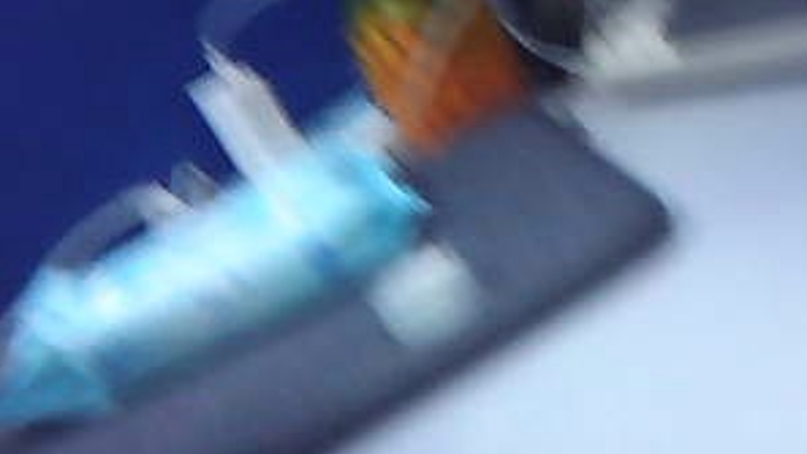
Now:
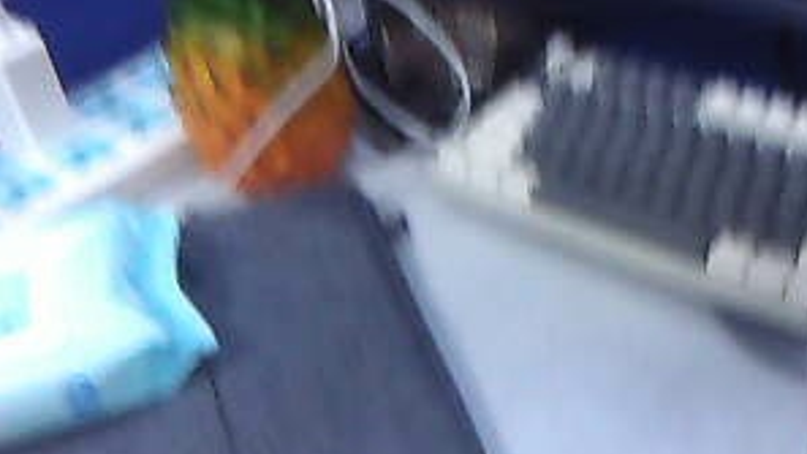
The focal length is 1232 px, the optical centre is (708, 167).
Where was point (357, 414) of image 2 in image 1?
[549, 211]
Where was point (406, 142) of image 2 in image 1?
[569, 77]
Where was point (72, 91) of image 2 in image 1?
[296, 123]
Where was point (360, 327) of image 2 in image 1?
[544, 169]
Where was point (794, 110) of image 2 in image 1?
out of view
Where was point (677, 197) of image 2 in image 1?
out of view
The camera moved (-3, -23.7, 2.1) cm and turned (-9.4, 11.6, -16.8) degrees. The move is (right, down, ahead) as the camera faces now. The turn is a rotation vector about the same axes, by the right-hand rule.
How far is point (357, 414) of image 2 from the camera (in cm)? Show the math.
Match in image 1: (549, 211)
Lens distortion: small
With the camera's turn undone = (549, 211) rotated by (9.4, -11.6, 16.8) degrees = (309, -82)
Shift in y = -82 − 414 = -496 px
Pixels from centre = -82 − 167 = -249 px
Depth = (focal length × move down − pixels from centre × move ahead) ÷ shift = (1232 × (-23.7) − (-249) × 2.1) ÷ (-496) = (-29198.4 − (-522.9)) ÷ (-496) = -28675.5 ÷ (-496) = 57.8 cm
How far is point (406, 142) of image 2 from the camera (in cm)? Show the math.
Match in image 1: (569, 77)
Lens distortion: small
With the camera's turn undone = (569, 77) rotated by (9.4, -11.6, 16.8) degrees = (368, -214)
Shift in y = -214 − 142 = -356 px
Pixels from centre = -214 − 167 = -381 px
Depth = (focal length × move down − pixels from centre × move ahead) ÷ shift = (1232 × (-23.7) − (-381) × 2.1) ÷ (-356) = (-29198.4 − (-800.1)) ÷ (-356) = -28398.3 ÷ (-356) = 79.8 cm
